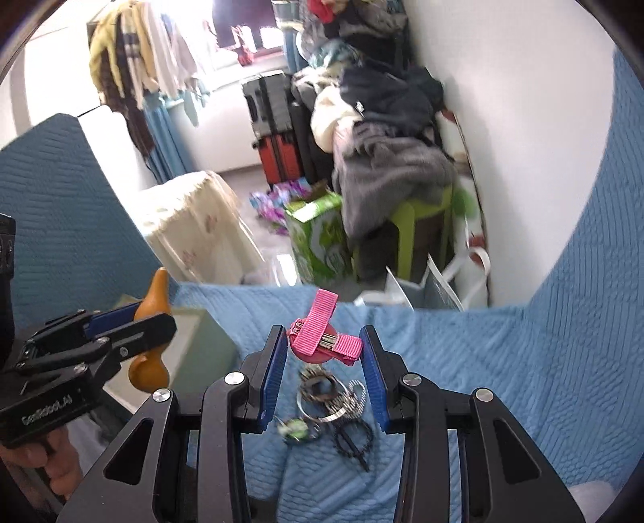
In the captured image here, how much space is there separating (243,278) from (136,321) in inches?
33.46

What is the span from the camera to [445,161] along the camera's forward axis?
49.1cm

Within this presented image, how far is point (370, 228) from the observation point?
0.641 meters

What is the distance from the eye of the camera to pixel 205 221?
2.274 ft

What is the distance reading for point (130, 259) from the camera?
1.286 ft

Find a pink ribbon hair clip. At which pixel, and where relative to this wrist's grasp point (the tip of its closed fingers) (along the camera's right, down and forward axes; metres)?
(324, 334), offset (0.001, -0.006, -0.016)

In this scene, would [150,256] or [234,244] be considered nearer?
[150,256]

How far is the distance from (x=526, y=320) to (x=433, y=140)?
0.638 m

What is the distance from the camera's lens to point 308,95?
1.114m

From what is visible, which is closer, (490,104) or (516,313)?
(516,313)

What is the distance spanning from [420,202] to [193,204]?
0.618 metres

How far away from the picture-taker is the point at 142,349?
10.5 cm

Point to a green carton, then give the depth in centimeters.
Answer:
(318,237), 80.3 centimeters

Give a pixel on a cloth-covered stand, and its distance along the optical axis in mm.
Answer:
(193,225), 637 mm

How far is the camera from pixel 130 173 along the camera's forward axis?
1576 mm

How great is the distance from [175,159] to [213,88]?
2.790ft

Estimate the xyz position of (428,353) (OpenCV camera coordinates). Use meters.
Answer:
(0.159, 0.125, 0.323)

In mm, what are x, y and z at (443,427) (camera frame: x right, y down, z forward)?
(35, 44, 52)

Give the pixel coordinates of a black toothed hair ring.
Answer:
(352, 438)

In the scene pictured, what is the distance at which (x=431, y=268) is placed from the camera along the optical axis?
0.601 m

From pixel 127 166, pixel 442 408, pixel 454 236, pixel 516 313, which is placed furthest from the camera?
pixel 127 166
